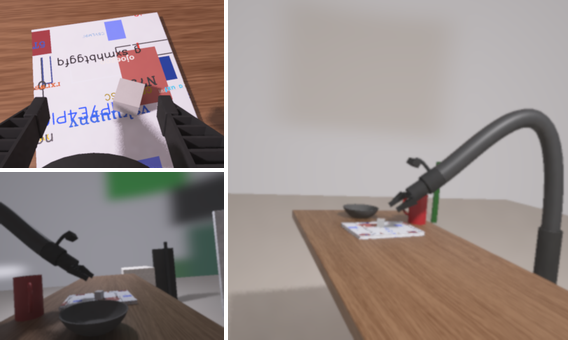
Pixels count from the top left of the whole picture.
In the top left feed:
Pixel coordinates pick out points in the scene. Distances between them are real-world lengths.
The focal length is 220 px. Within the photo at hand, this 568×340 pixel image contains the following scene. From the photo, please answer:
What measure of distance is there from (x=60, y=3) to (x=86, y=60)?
0.363 ft

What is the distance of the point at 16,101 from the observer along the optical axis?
243 mm

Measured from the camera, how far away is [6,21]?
29.4 cm

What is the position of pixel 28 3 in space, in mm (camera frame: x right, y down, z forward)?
(-116, -112, 309)

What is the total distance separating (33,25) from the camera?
11.43 inches

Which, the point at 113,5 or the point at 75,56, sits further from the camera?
the point at 113,5

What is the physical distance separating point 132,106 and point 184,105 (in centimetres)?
6.2

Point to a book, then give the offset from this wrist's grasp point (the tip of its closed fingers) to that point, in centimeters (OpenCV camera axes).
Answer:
[91,82], offset (-1.7, -1.7, 8.8)

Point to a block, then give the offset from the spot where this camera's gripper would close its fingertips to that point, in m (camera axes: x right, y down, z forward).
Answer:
[128, 96], offset (0.021, -0.004, 0.053)

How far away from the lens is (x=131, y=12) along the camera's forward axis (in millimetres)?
301

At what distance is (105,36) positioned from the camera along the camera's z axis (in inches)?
10.57

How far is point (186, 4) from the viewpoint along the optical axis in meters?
0.31

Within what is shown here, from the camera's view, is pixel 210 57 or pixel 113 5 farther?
pixel 113 5

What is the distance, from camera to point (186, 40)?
28.0 centimetres

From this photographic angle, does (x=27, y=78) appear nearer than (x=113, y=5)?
Yes

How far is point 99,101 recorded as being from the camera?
0.23 metres

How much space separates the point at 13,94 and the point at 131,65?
13.5 centimetres

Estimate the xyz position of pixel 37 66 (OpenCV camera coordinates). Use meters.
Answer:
(-0.083, -0.019, 0.249)

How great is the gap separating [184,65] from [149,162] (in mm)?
125
